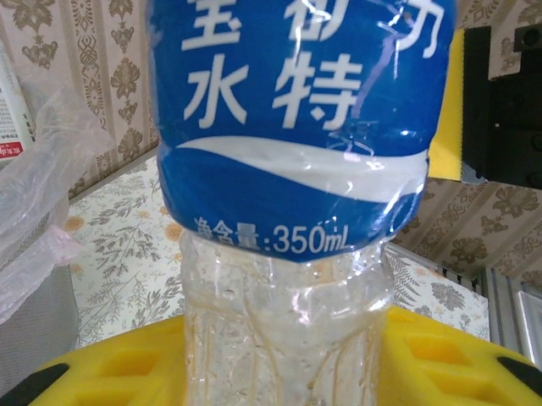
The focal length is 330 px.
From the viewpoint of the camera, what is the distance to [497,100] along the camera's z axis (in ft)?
0.45

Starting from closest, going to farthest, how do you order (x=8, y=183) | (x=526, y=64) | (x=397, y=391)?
(x=397, y=391)
(x=526, y=64)
(x=8, y=183)

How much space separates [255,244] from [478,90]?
0.12 metres

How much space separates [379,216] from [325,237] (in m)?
0.01

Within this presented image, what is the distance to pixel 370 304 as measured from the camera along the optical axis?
67 mm

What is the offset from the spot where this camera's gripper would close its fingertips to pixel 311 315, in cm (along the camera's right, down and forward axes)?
(0.5, -1.3, -3.0)

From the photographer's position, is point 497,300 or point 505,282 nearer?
point 497,300

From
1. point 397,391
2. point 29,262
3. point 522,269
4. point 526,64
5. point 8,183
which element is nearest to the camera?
point 397,391

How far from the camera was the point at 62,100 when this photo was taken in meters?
0.26

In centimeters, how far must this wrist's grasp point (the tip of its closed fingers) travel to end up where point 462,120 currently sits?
10.8

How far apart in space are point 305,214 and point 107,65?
1.928 ft

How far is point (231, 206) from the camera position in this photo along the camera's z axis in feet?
0.20

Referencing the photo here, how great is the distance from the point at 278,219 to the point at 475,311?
650mm

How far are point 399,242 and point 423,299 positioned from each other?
175mm

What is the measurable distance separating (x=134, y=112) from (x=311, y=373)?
66.5 cm

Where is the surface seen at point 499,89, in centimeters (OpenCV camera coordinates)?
(9.3, -4.7, 13.5)

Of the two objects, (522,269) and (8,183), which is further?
(522,269)

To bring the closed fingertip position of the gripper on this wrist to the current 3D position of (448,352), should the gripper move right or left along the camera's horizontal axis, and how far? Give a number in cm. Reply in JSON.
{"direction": "right", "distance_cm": 3.5}

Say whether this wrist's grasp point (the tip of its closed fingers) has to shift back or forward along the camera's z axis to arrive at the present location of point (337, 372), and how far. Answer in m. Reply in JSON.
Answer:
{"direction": "back", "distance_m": 0.029}

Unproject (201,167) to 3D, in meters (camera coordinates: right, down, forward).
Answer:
(-0.013, -0.007, 0.061)

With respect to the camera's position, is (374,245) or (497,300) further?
(497,300)

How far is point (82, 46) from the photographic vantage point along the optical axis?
47.3 centimetres

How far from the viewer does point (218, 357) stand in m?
0.07

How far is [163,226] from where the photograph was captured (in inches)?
21.86

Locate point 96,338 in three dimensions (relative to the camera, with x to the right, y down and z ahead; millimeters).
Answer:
(-218, 166, 402)

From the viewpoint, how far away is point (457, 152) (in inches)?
5.39

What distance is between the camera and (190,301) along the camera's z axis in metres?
0.07
